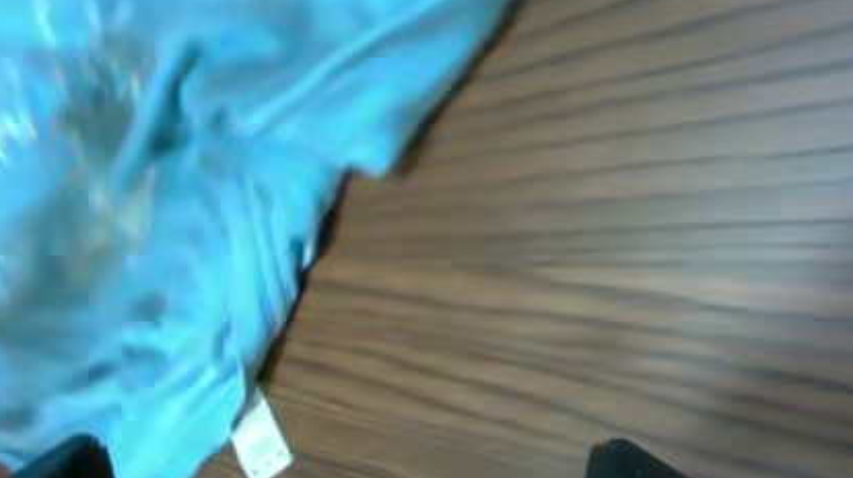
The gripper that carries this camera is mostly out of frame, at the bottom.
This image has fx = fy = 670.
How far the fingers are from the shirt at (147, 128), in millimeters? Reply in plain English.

The distance from the fingertips to the shirt at (147, 128) is 237 mm.

